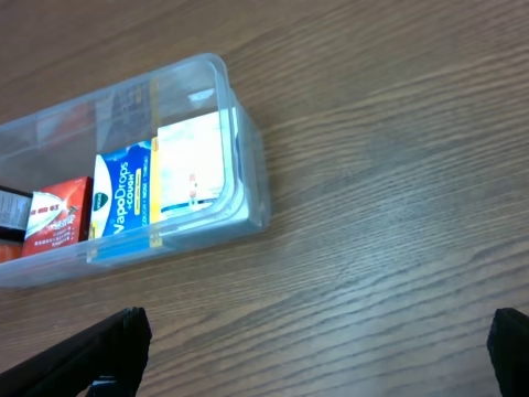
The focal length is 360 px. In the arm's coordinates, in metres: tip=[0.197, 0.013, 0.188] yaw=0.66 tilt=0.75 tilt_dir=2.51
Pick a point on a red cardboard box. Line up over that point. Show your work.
Red cardboard box: pixel (58, 216)
Spot straight below the gripper: (376, 312)
Gap right in the image ≈ -0.302 m
Gap up in the image ≈ 0.084 m
Image right, in the arm's axes = (cos(yaw), sin(yaw)) = (cos(0.66), sin(0.66)) = (0.790, 0.613)
Image up, in the arm's axes = (-sin(yaw), cos(yaw)) = (-0.613, 0.790)
Move = gap right × image right + gap up × image up = -0.302 × (0.790, 0.613) + 0.084 × (-0.613, 0.790) = (-0.290, -0.119) m
Goal = tip + move = (0.197, 0.013) + (-0.290, -0.119) = (-0.093, -0.106) m
Distance to move = √((-0.290)² + (-0.119)²) = 0.313 m
Lined up before moving (within 0.02 m)? 0.313 ≥ 0.02, so no
